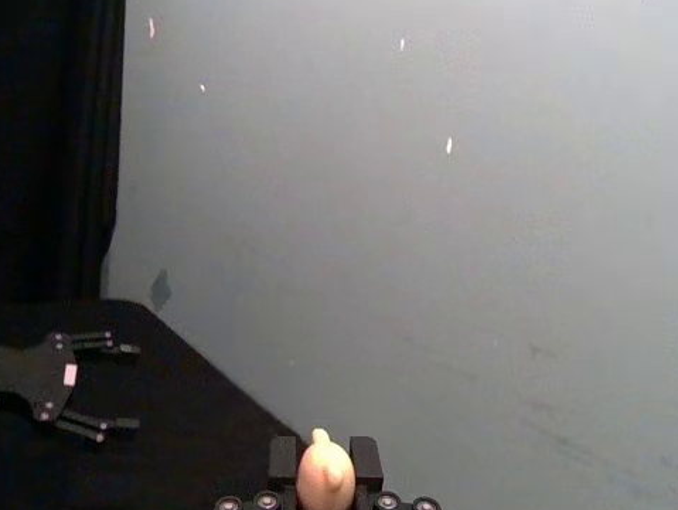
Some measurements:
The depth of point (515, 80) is 463 mm.
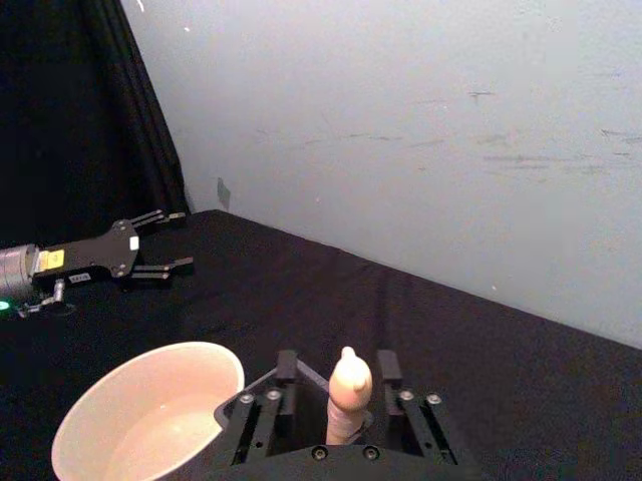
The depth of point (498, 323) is 400 mm.
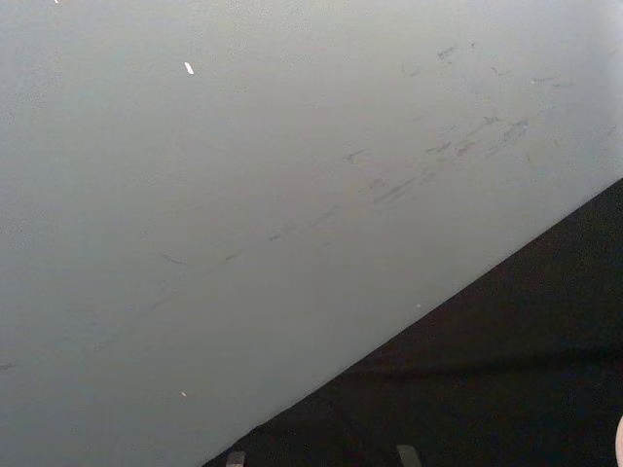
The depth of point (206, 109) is 349 mm.
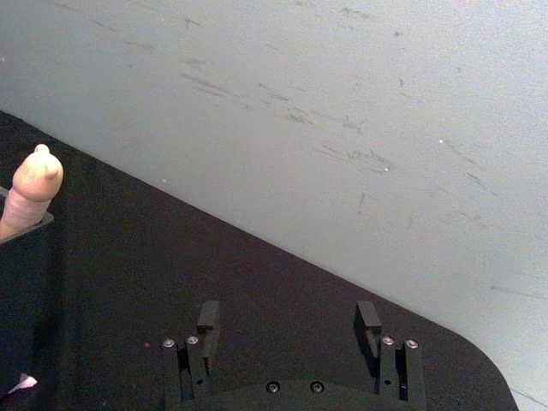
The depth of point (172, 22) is 397 mm.
